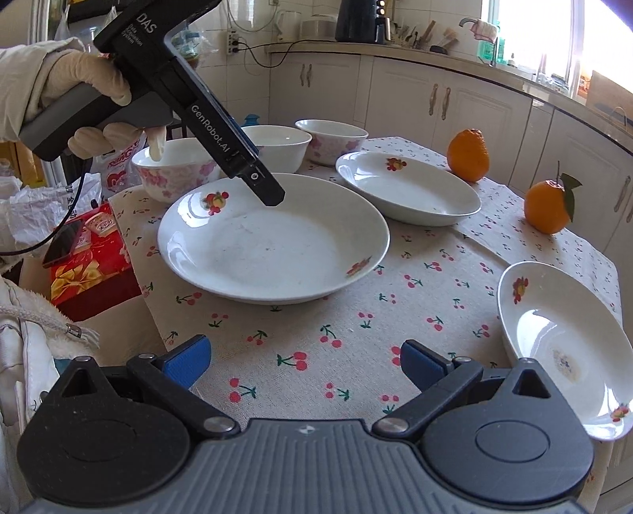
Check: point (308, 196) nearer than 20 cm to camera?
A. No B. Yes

A

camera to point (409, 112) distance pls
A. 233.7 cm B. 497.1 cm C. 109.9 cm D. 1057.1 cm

C

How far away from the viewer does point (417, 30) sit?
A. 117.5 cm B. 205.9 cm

A

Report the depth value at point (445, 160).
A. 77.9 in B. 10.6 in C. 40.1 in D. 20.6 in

D

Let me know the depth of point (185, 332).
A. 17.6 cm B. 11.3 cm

A

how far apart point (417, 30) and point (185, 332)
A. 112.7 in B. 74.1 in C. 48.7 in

B

